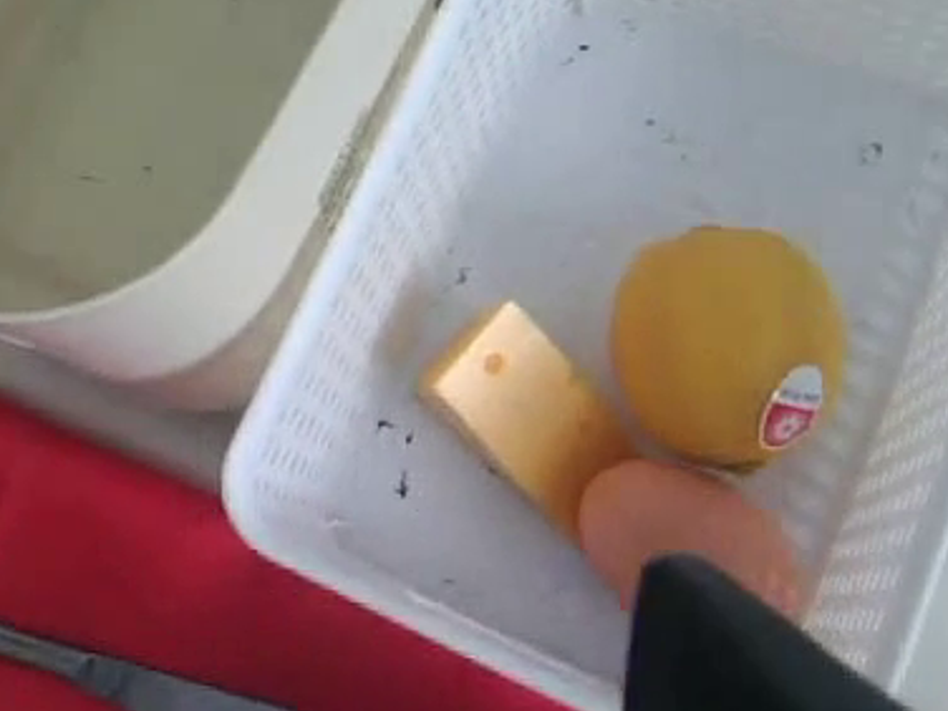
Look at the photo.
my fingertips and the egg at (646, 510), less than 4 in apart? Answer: Nope.
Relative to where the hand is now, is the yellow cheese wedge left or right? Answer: Hmm, right.
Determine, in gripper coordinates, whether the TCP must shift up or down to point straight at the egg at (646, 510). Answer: In the gripper frame, pointing straight at the egg at (646, 510) requires the gripper to move down.
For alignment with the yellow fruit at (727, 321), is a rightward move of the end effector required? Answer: Yep.
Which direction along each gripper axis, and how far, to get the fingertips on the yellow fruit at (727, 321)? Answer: It's 4.3 in right, 1.6 in down and 7.2 in forward.
